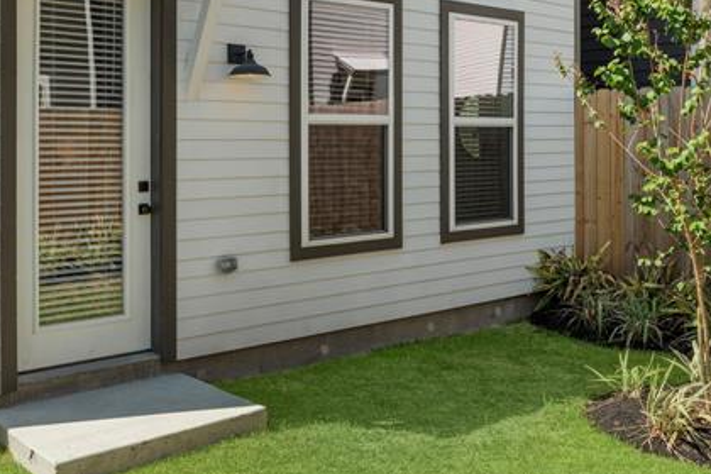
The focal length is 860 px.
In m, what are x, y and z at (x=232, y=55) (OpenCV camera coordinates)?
(-0.77, -1.13, 5.24)

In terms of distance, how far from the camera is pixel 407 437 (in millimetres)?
4645

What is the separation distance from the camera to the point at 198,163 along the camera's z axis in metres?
5.17

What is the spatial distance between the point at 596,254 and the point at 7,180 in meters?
5.16

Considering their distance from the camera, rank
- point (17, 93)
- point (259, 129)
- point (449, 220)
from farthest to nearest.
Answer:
point (449, 220)
point (259, 129)
point (17, 93)

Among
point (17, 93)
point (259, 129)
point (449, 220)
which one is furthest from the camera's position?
point (449, 220)

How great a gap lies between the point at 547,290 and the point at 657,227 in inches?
43.0

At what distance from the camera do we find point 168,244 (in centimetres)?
508

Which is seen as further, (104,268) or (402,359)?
(402,359)

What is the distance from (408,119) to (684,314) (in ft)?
8.94

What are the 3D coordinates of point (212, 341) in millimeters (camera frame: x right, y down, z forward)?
(-886, 628, 5366)

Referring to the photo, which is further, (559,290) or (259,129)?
(559,290)

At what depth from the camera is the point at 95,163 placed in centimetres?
487

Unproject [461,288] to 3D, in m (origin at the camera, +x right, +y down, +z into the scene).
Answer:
(0.83, 0.39, 6.91)

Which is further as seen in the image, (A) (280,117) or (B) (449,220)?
(B) (449,220)

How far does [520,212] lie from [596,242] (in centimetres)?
103

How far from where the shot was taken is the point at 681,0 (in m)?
4.81

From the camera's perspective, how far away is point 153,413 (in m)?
4.49

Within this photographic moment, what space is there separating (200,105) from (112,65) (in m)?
0.57

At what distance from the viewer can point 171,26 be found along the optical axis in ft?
16.2

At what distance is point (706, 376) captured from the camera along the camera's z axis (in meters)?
5.05

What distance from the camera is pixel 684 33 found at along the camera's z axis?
4771mm

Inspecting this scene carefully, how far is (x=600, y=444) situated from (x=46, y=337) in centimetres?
302
